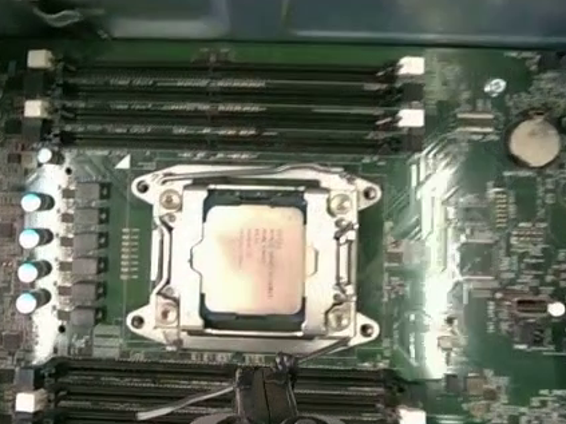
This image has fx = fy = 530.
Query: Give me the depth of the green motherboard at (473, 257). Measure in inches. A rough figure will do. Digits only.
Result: 9
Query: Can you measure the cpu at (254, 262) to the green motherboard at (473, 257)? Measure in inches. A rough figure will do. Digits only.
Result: 4
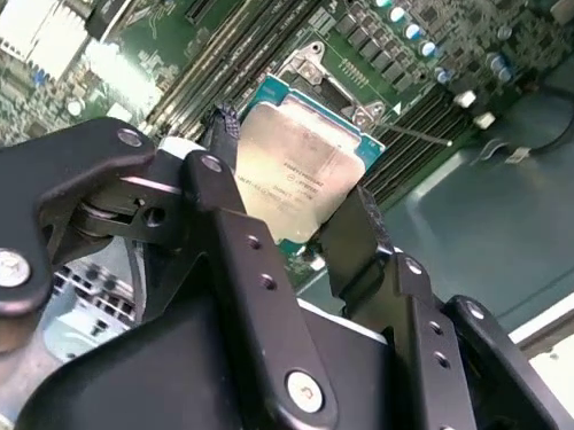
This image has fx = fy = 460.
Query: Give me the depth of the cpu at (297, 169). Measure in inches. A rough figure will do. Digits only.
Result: 6
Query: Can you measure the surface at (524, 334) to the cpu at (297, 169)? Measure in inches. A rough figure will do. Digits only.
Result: 5
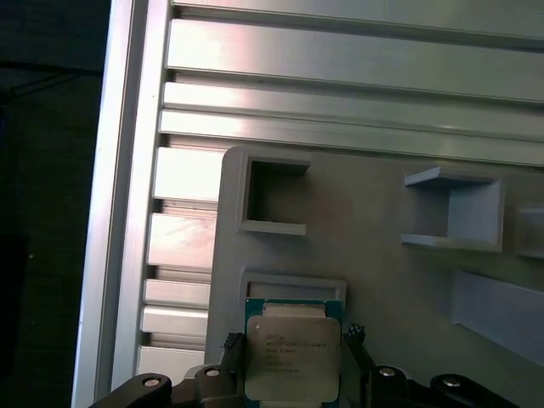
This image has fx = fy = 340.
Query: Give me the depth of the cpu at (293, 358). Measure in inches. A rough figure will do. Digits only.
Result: 6
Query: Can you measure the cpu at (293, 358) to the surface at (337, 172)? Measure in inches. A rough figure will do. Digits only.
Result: 4
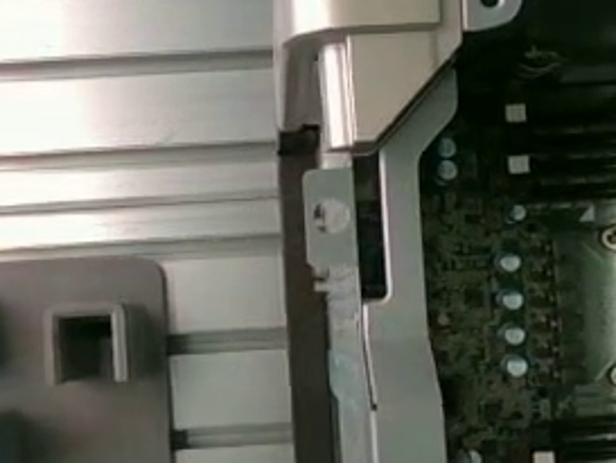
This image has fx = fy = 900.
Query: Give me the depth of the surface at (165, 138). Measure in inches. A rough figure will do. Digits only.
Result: 15
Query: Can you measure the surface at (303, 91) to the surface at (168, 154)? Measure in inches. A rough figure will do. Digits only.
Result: 5
